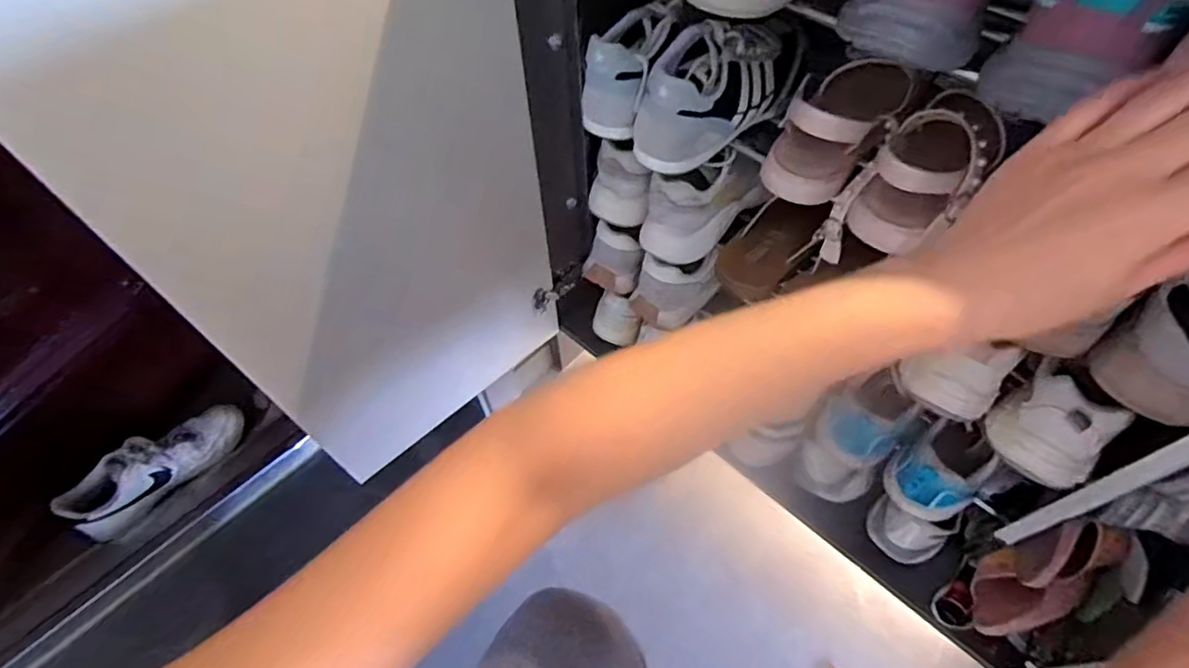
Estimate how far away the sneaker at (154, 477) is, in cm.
97.9
